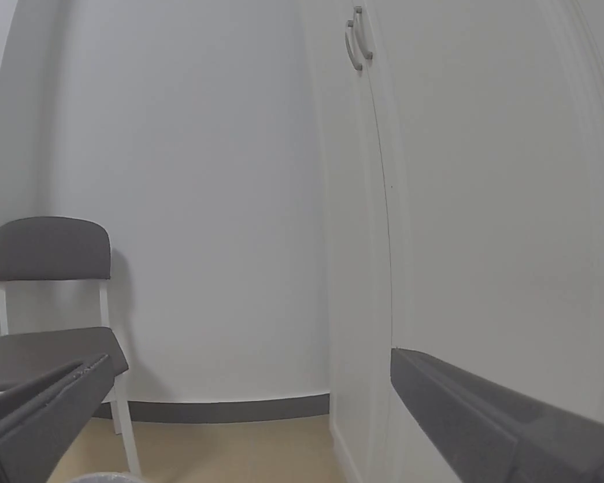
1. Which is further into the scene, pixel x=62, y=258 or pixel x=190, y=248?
I think pixel x=190, y=248.
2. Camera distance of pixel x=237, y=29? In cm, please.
Somewhere near 98.9 cm.
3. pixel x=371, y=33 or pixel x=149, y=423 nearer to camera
The nearer one is pixel x=371, y=33.
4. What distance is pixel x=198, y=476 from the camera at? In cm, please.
It's about 74.4 cm away.
